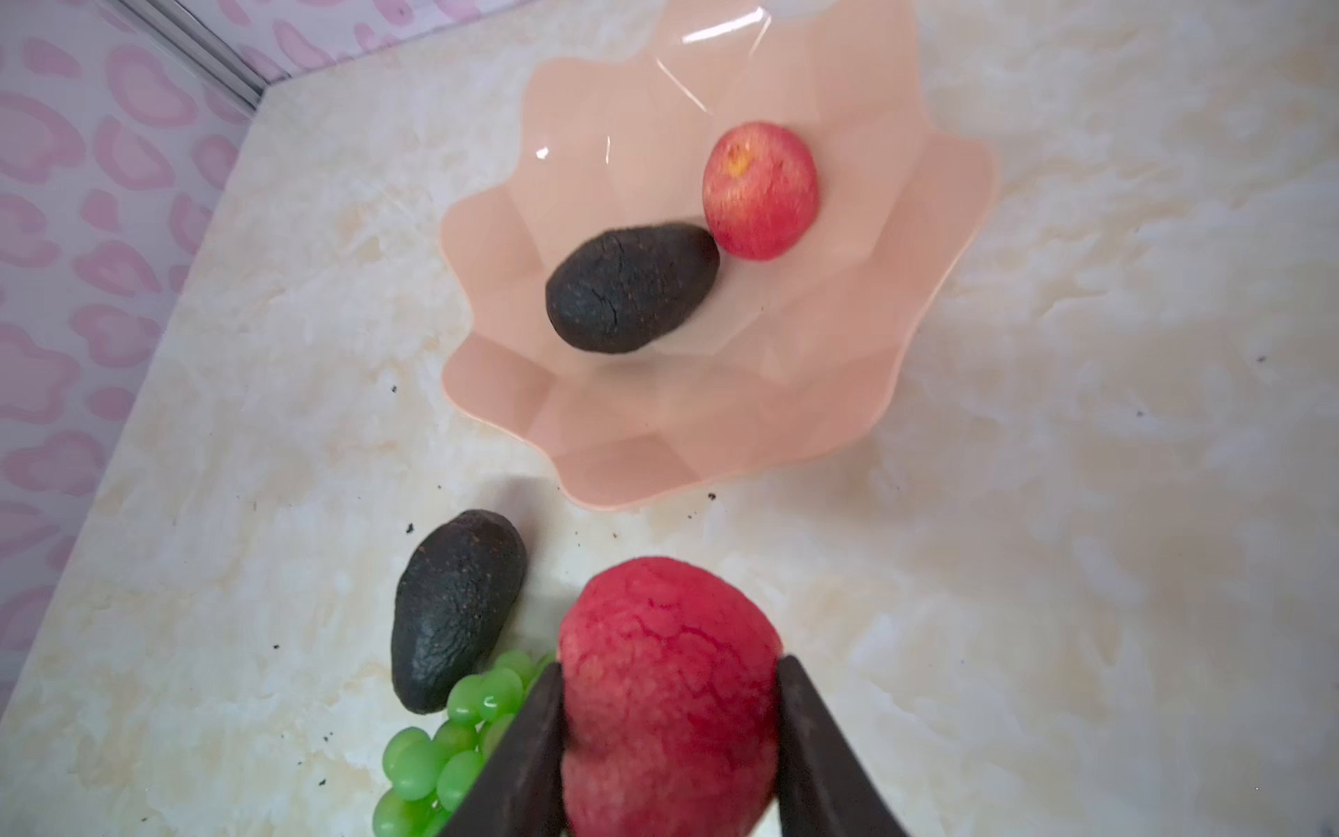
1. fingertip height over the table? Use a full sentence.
To bring its tips level with the table, the hand must descend 13.0 centimetres.
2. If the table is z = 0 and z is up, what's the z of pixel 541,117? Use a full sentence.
Measured up from the table, pixel 541,117 is at 5.7 centimetres.
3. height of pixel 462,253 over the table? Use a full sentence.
Measured up from the table, pixel 462,253 is at 5.8 centimetres.
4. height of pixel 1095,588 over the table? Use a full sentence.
Relative to the table, the height of pixel 1095,588 is 0.0 centimetres.
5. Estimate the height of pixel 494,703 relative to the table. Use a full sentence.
Measured up from the table, pixel 494,703 is at 5.4 centimetres.
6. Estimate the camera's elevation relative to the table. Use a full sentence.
The lens's height over the table is 22.9 centimetres.
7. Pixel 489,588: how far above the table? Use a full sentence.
Relative to the table, the height of pixel 489,588 is 3.7 centimetres.
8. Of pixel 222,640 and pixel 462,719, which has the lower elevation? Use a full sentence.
The one that's lower is pixel 222,640.
